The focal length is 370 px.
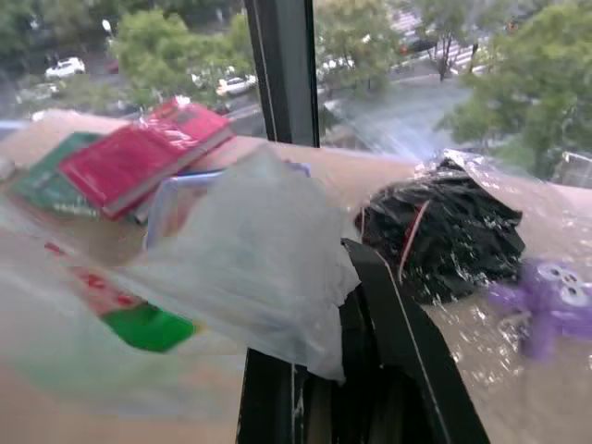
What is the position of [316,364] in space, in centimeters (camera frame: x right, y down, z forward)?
(0.4, 2.2, 5.7)

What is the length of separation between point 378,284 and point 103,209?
44.3 centimetres

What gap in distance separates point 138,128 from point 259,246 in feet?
1.832

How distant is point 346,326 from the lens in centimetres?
6.3

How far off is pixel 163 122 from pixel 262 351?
22.31 inches

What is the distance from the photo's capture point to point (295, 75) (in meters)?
0.799

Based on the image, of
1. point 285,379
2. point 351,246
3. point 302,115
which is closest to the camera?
point 285,379

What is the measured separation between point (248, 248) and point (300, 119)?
32.19 inches

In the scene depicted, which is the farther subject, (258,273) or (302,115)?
(302,115)

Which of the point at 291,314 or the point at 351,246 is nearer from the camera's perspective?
the point at 291,314

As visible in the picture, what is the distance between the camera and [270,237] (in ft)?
0.222

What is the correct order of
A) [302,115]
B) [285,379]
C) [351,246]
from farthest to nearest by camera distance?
[302,115] → [351,246] → [285,379]

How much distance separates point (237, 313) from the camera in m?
0.061

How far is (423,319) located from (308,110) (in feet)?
2.798

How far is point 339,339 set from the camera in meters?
0.061

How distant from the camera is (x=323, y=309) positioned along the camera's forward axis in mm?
63

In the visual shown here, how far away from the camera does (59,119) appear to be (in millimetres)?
795

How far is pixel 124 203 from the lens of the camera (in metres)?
0.452

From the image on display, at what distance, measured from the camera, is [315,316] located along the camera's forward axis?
0.061 m

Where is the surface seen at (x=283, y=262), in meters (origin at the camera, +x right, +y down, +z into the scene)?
(-0.001, 0.007, 0.065)

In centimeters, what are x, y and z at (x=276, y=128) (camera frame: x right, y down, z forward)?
(-3.3, -20.4, 79.5)
